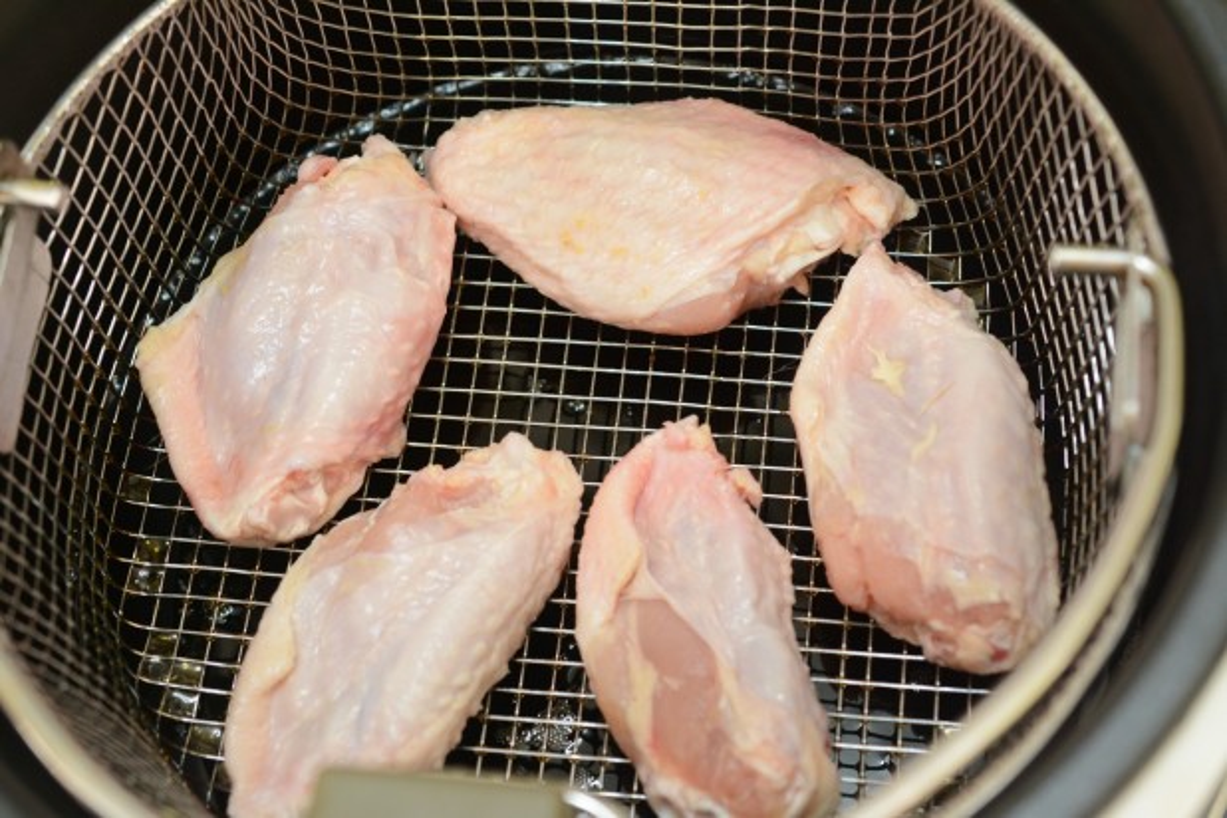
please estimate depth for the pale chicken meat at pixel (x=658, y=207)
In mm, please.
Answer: 419 mm or so.
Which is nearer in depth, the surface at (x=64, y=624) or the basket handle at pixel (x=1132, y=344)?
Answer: It looks like the basket handle at pixel (x=1132, y=344) is nearer.
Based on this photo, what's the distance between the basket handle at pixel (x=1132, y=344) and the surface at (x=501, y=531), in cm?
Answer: Roughly 12.5 cm in a straight line.
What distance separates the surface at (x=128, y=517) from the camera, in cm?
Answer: Depth: 42.7 cm.
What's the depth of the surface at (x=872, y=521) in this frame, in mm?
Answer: Looks like 390 mm.
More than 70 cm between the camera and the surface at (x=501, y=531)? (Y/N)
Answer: N
